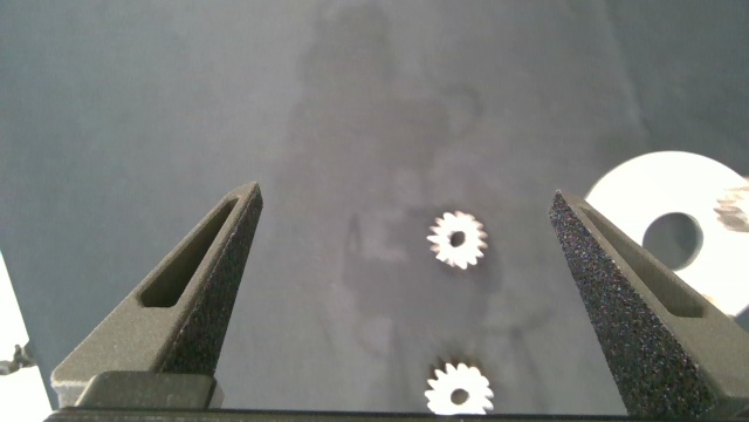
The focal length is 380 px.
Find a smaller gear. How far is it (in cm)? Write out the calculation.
Location: (459, 396)
Endpoints: (430, 389), (490, 389)
Apparent size = 490 - 430 = 60 px
True size ≈ 4.7 cm
Distance = focal length · true size / apparent size = 380 · 4.7 / 60 = 29.8 cm
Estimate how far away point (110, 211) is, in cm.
35.0
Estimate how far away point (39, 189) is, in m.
0.358
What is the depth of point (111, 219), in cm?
35.0
